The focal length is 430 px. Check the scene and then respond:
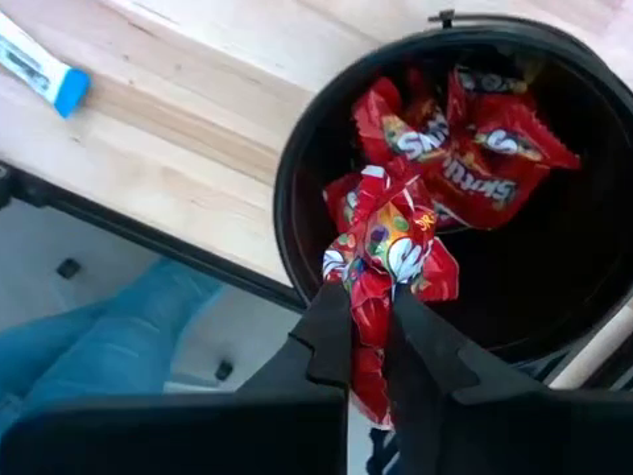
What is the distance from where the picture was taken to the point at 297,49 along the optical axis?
255 mm

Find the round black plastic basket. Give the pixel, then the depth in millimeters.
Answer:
(631, 251), 165 millimeters

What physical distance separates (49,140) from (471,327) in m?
0.312

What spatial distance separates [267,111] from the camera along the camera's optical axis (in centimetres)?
27.6

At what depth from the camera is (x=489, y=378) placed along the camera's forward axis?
62 mm

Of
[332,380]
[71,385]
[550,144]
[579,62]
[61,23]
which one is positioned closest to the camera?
[332,380]

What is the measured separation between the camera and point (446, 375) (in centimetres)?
6.4

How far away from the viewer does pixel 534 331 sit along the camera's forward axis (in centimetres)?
19.3

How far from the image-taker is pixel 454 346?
0.072 m

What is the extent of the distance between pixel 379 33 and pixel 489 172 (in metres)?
0.102

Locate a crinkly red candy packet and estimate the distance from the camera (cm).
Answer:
(387, 257), 10.6 cm

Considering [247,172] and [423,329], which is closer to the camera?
[423,329]

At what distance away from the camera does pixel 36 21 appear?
278 mm

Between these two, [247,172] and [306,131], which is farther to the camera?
[247,172]

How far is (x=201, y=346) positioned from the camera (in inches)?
56.70

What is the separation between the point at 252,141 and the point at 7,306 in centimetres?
183.2

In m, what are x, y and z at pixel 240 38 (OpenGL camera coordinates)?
(-0.045, 0.119, -0.259)

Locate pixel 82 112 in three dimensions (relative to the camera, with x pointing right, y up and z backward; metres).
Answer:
(-0.161, 0.086, -0.302)

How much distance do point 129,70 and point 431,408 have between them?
0.946ft
